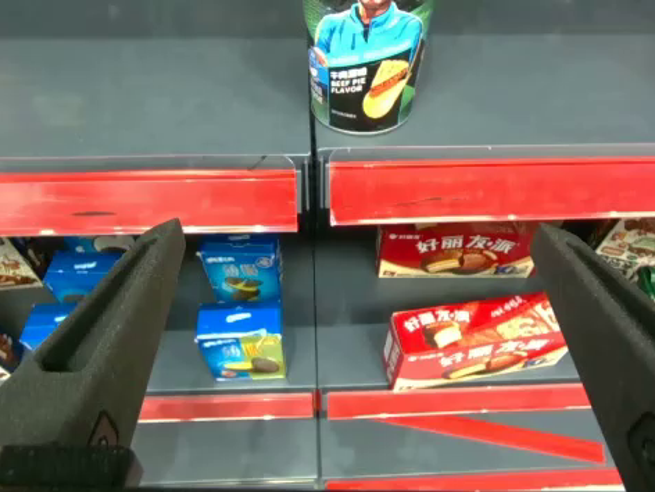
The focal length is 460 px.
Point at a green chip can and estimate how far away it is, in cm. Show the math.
Pixel: (367, 63)
Endpoints: (308, 67), (419, 67)
Size in the image = 419 - 308 = 111 px
True size: about 6.2 cm
Depth = focal length * true size / size in the image = 460 * 6.2 / 111 = 25.7 cm
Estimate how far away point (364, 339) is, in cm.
61.5
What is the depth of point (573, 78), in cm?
31.3
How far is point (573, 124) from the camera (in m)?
0.285
